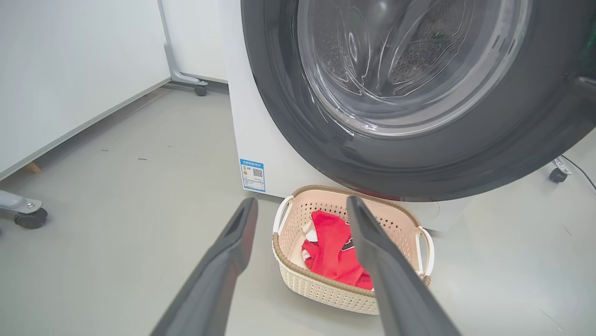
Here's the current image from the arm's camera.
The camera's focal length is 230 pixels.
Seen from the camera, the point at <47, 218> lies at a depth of 43.6 centimeters.
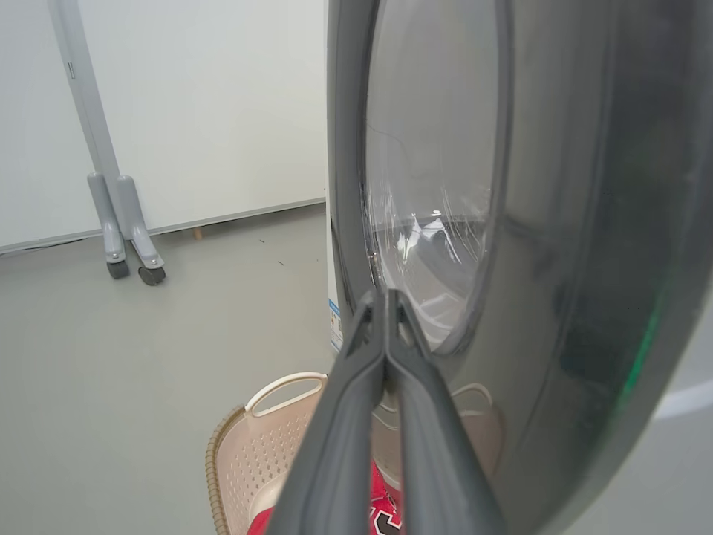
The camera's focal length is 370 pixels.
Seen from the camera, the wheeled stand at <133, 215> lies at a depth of 101.6 centimeters.
